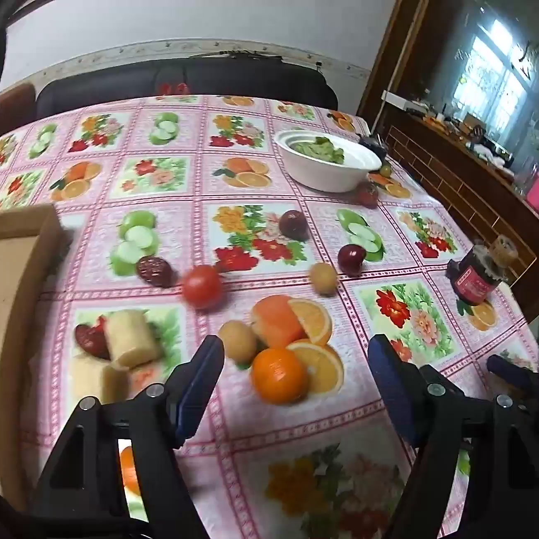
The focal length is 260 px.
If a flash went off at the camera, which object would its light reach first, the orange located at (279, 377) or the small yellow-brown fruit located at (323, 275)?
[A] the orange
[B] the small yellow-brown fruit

[A]

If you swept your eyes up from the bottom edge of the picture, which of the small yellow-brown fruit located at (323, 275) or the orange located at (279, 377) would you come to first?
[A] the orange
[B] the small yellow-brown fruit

[A]

